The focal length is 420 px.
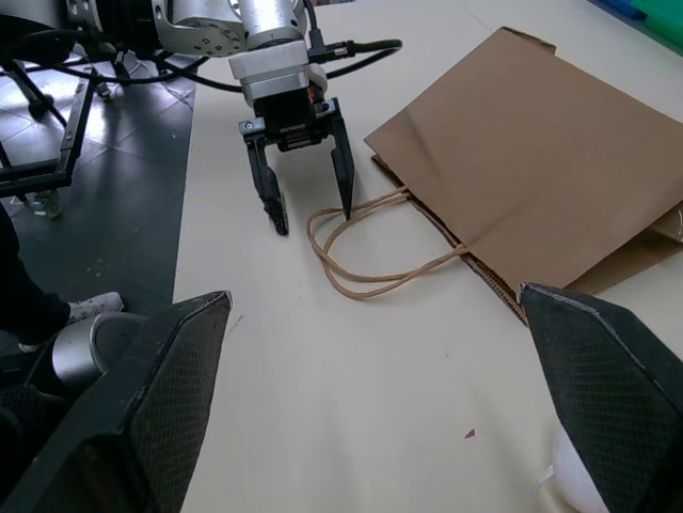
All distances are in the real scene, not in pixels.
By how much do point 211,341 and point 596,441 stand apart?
0.245 feet

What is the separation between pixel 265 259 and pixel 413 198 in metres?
0.13

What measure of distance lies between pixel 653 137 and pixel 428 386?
0.716ft

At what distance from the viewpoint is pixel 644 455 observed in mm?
62

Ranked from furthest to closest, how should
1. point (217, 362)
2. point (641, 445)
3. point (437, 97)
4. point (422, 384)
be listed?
point (437, 97)
point (422, 384)
point (217, 362)
point (641, 445)

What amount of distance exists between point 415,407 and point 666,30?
0.52 metres

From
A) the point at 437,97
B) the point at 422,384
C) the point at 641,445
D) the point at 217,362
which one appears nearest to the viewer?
the point at 641,445

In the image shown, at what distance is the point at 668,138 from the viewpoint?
267mm

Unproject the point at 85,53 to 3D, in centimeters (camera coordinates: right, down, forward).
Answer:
(-19.5, -15.9, 32.6)

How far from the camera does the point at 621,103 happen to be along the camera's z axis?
0.942ft

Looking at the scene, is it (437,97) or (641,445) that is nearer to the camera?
(641,445)

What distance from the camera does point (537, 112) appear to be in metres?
0.31

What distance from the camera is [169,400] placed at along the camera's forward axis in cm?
6.6

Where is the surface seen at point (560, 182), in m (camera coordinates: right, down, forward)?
(0.151, -0.050, 0.281)

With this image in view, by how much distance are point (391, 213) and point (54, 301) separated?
101.0 cm

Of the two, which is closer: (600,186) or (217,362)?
(217,362)

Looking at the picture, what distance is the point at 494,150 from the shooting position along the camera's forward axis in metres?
0.31

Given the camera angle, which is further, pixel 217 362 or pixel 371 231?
pixel 371 231

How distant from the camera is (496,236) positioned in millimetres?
282

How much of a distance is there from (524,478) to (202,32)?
355 mm

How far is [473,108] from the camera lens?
13.16 inches

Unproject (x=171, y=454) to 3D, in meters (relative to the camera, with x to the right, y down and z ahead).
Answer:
(-0.026, 0.032, 0.067)

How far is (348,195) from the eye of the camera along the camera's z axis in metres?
0.31
